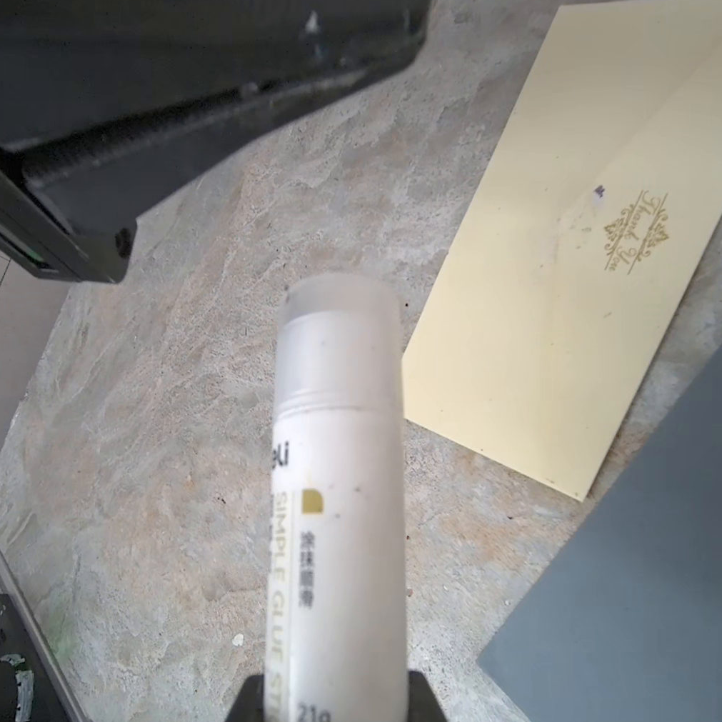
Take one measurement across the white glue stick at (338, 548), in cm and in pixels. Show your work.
True size ≈ 2.1 cm
Endpoints: (270, 548), (404, 548)
Apparent size = 404 - 270 = 134 px
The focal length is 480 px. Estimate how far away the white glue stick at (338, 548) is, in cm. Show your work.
Depth = focal length * true size / apparent size = 480 * 2.1 / 134 = 7.5 cm
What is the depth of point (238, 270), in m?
0.37
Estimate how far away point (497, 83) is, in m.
0.27
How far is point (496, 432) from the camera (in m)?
0.23
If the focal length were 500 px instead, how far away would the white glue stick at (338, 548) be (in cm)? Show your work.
Depth = focal length * true size / apparent size = 500 * 2.1 / 134 = 7.8 cm
